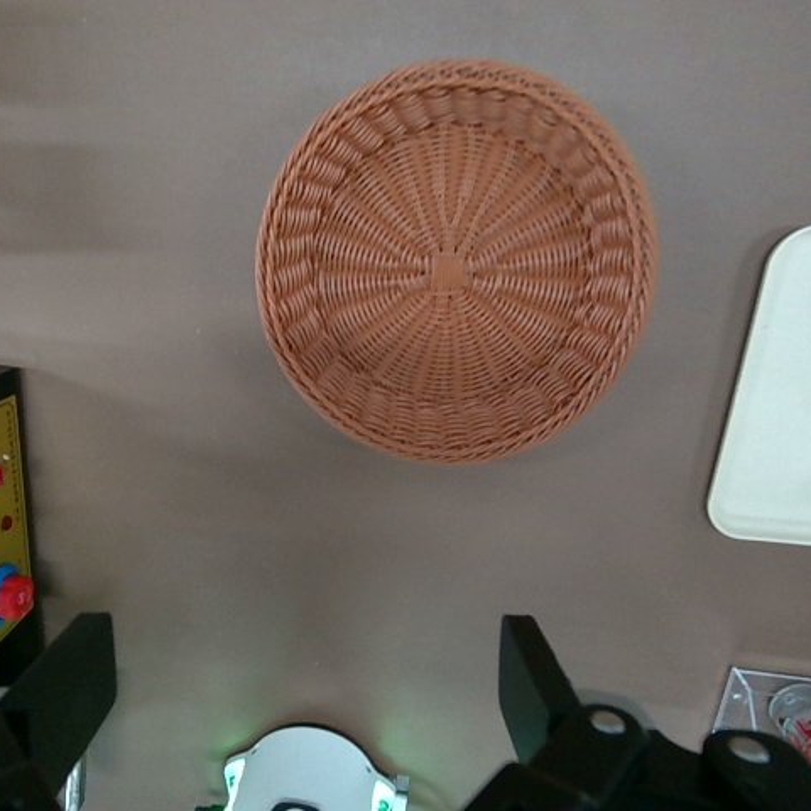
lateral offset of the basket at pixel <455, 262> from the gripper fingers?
right: 0.090 m
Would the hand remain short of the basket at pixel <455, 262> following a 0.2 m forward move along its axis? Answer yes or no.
yes
